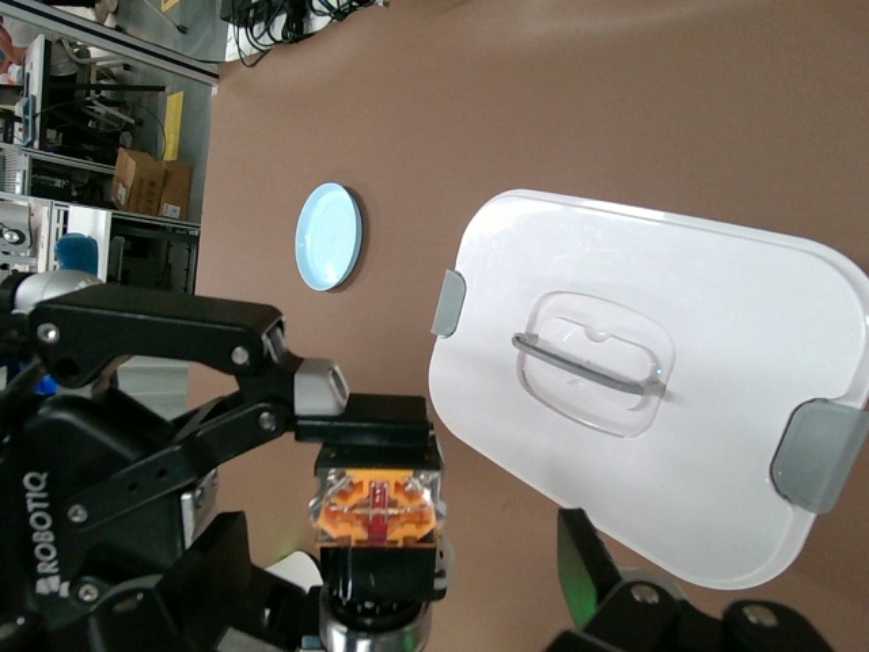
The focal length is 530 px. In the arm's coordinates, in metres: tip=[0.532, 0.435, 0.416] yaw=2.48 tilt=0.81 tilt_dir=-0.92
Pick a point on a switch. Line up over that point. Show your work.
Switch: pixel (382, 510)
Spot straight below the gripper: (701, 432)
Error right in the image: about 0.021 m (measured parallel to the ground, though from here the point appears left of the landing spot)
Error up in the image: about 0.012 m (measured parallel to the ground, though from here the point appears below the landing spot)
Image right, in the arm's axes = (cos(yaw), sin(yaw)) = (cos(2.48), sin(2.48)) = (-0.789, 0.614)
Image up, in the arm's axes = (-sin(yaw), cos(yaw)) = (-0.614, -0.789)
Move = error right * image right + error up * image up = 0.021 * (-0.789, 0.614) + 0.012 * (-0.614, -0.789) = (-0.024, 0.003) m
New position = tip + move = (0.532, 0.435) + (-0.024, 0.003) = (0.508, 0.438) m
Distance to move = sqrt((-0.024)^2 + 0.003^2) = 0.024 m
Lined up before the move (within 0.02 m)? 0.024 >= 0.02, so no
